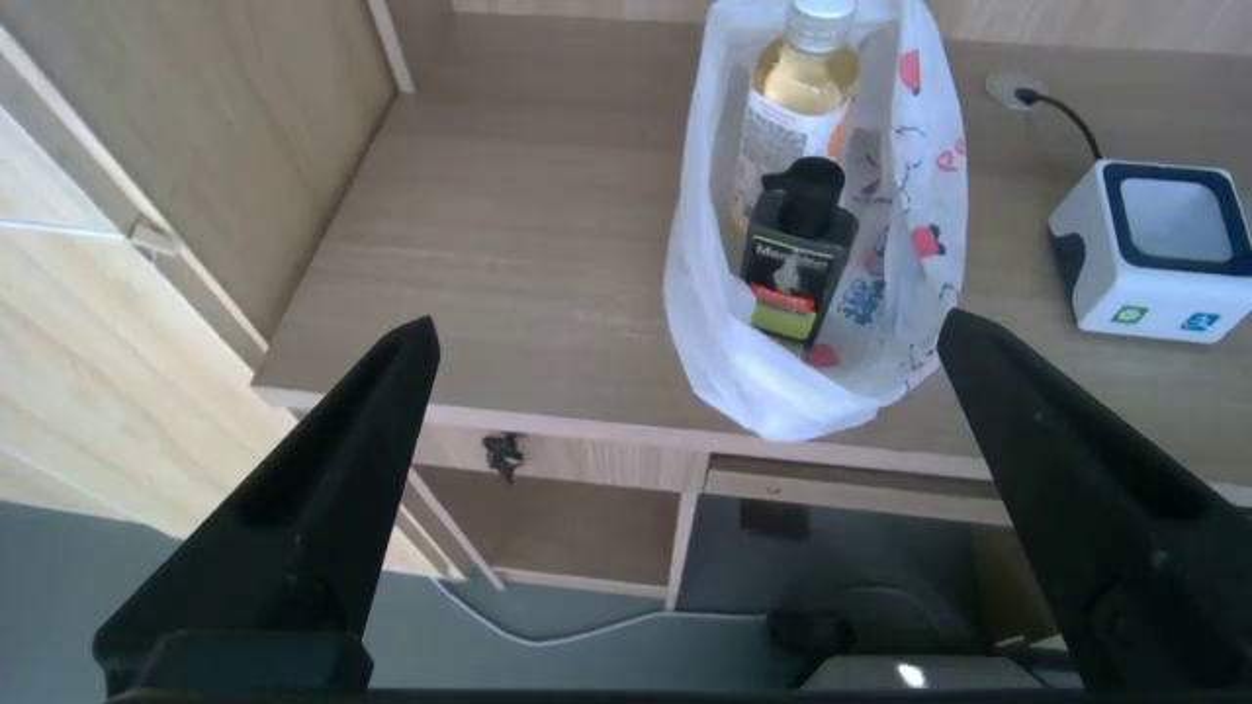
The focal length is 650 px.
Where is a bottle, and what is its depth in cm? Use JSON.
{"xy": [806, 77], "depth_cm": 40.2}
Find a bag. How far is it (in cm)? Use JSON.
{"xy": [793, 397], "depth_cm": 36.0}
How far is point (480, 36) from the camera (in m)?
0.69
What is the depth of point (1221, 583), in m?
0.07
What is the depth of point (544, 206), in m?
0.55
